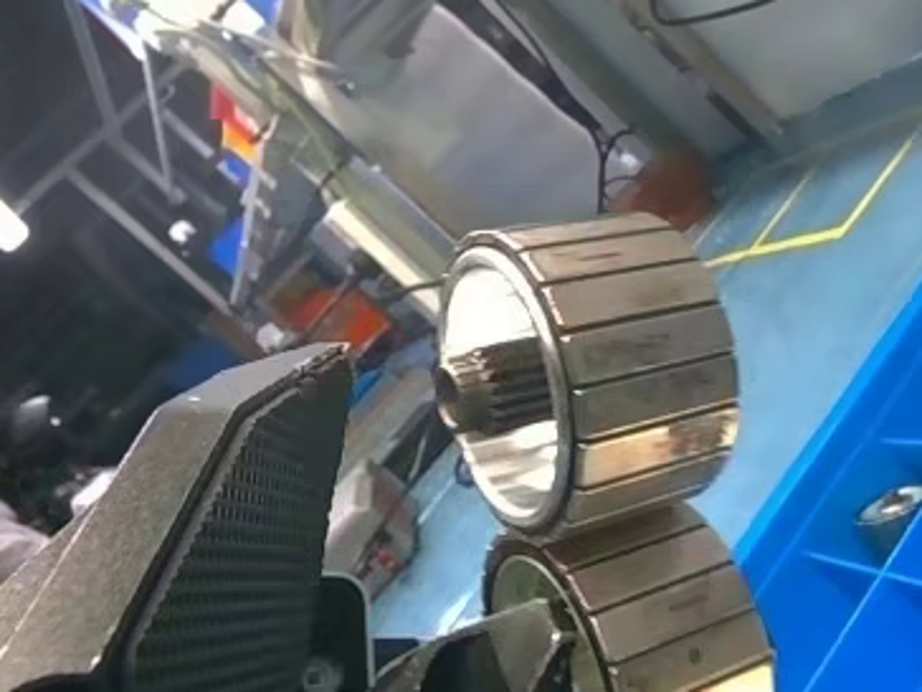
The camera sees the ribbed metal roller @ <583, 376> at a depth of 10.7 cm.
The real-world width of the ribbed metal roller @ <583, 376> is close to 3.5 cm.
